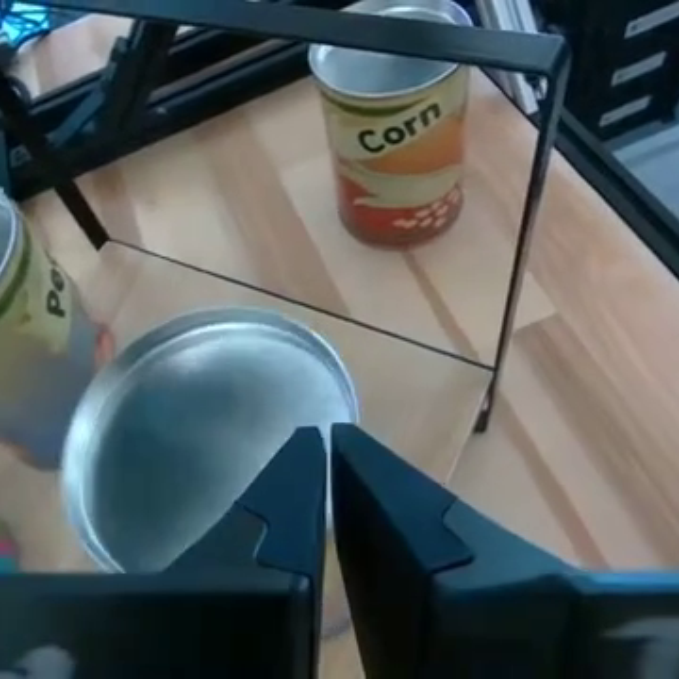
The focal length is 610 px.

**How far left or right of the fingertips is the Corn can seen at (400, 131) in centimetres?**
Right 4.0 cm.

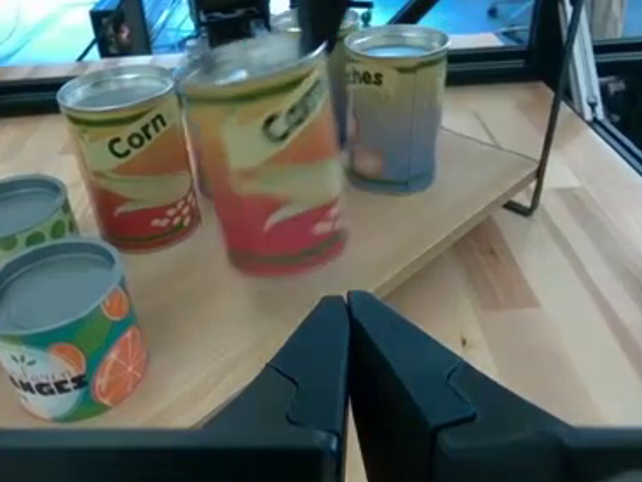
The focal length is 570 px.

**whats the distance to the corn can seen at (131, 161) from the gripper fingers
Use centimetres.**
About 23.8 cm.

